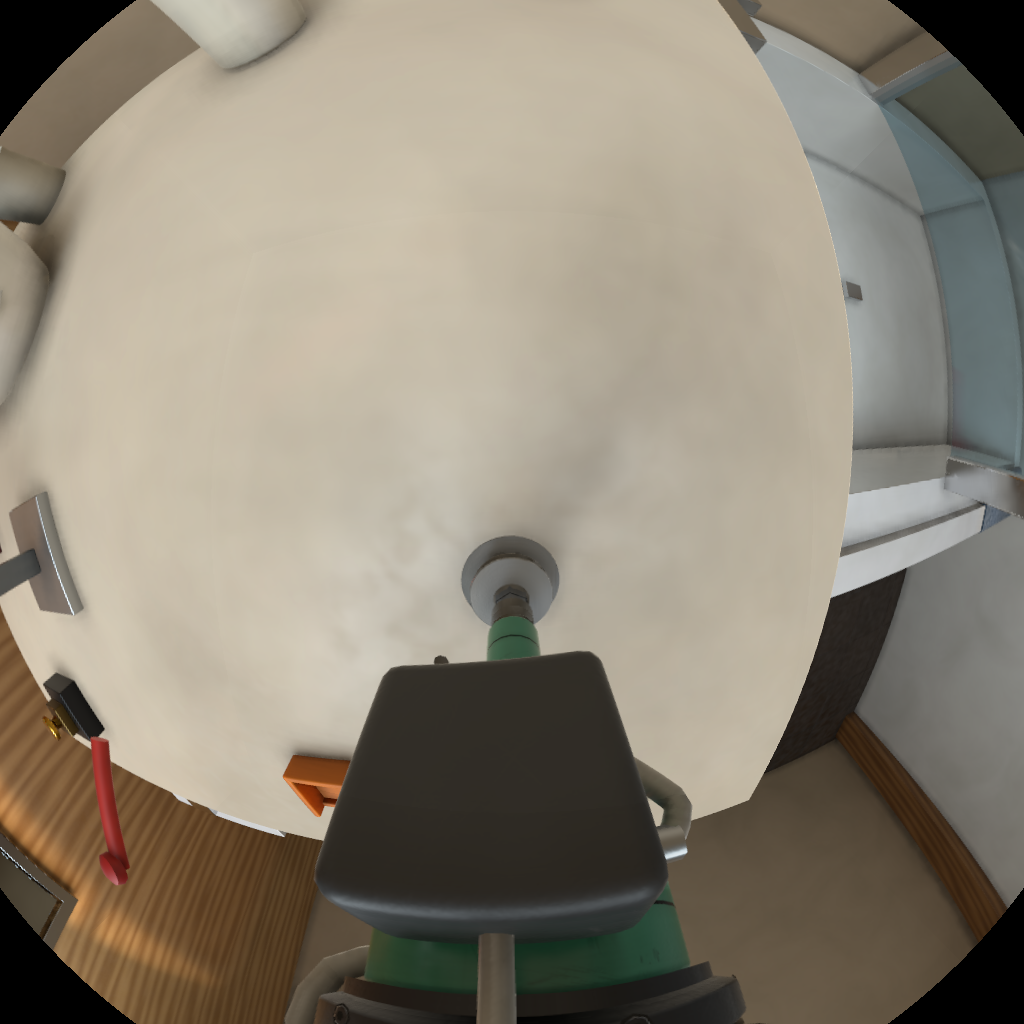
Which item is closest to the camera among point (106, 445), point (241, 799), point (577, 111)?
point (577, 111)

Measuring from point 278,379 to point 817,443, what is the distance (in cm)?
26.9

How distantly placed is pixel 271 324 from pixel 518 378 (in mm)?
117

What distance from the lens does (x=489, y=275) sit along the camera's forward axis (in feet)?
0.442

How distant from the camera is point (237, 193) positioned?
11.1 cm

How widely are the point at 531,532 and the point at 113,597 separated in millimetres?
320

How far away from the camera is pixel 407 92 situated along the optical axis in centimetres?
10.1

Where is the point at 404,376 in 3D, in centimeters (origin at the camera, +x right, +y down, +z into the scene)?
(-4.4, -5.5, 14.6)

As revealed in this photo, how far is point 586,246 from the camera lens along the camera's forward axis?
0.132 metres

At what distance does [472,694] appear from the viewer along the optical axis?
1.71 inches

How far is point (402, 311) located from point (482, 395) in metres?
0.050

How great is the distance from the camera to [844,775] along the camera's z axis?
1.259 meters

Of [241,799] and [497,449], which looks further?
[241,799]

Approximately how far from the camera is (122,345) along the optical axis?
128 mm

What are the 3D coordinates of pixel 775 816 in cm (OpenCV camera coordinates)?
(141.8, 163.9, 123.9)

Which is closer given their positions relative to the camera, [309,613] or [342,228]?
[342,228]

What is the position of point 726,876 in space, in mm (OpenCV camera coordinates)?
(1030, 1750, 1023)

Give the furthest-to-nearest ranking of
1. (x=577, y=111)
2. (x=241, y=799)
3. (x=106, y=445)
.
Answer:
(x=241, y=799) → (x=106, y=445) → (x=577, y=111)

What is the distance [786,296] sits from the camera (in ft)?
0.444

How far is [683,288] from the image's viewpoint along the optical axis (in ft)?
0.448

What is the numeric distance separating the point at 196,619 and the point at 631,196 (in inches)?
13.05
